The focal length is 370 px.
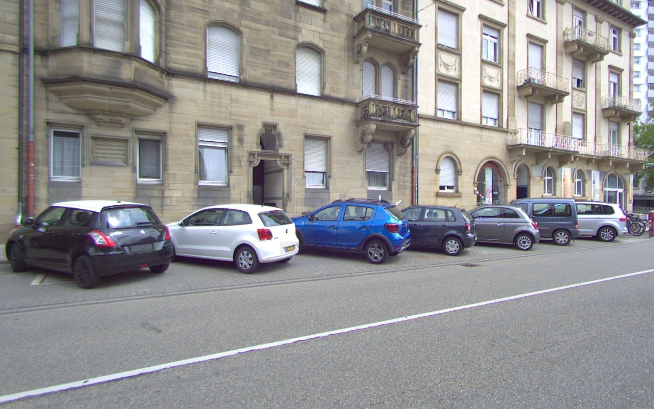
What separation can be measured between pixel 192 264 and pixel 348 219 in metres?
4.06

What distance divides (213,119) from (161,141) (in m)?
1.94

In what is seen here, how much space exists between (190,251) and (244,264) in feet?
5.17

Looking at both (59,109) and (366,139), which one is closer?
(59,109)

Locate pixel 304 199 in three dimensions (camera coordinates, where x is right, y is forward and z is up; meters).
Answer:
(-0.93, 15.53, 0.20)

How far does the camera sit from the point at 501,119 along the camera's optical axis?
2166cm

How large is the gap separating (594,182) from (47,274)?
31.7m

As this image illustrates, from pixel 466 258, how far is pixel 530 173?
15387 mm

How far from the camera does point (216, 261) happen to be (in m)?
9.38

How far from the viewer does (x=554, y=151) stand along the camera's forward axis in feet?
78.7

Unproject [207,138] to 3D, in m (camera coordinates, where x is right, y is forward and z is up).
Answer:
(-4.41, 14.02, 2.35)

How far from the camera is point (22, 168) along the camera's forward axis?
11132mm

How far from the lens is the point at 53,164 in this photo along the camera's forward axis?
38.7 feet

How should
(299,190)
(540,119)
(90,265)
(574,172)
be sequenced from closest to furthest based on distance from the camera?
(90,265), (299,190), (540,119), (574,172)

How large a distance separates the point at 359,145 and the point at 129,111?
29.1ft

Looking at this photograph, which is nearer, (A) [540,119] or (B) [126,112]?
(B) [126,112]

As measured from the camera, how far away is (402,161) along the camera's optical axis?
18008mm

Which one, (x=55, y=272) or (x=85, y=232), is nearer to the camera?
(x=85, y=232)

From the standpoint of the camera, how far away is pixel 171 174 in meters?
13.1

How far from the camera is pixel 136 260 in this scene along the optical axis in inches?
289

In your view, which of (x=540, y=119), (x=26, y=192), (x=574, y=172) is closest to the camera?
(x=26, y=192)

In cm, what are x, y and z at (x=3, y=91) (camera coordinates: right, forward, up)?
(-914, 1090, 308)

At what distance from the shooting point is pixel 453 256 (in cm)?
1093
